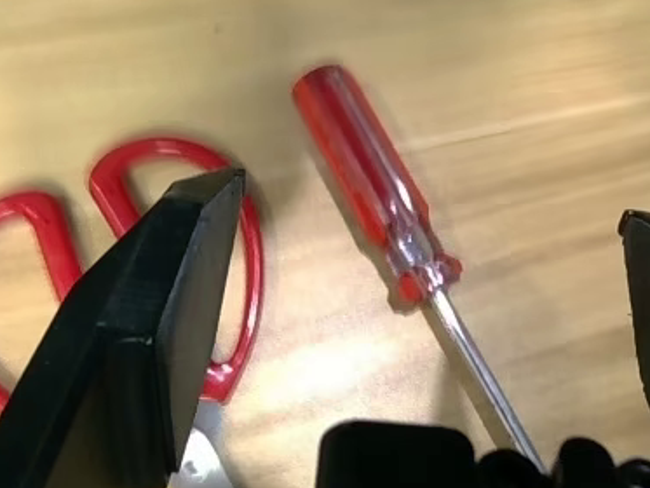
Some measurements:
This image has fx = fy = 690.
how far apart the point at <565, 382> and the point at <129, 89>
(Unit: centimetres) 18.6
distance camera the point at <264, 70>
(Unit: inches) 10.3
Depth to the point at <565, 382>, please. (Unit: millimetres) 223
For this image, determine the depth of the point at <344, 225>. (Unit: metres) 0.242
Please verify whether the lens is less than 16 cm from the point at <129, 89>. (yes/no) No
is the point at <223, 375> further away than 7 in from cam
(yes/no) Yes
